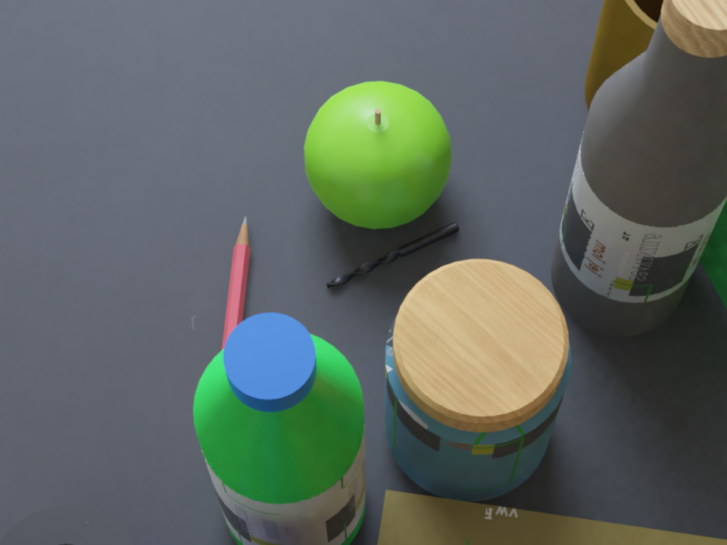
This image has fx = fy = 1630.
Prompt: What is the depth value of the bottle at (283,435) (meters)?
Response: 0.55

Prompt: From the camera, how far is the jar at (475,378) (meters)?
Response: 0.60

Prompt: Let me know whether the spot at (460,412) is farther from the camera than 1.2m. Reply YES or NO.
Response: NO.

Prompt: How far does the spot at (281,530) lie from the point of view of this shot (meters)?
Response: 0.62

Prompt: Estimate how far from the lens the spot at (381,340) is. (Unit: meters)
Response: 0.72

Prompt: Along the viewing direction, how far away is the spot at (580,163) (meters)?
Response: 0.62

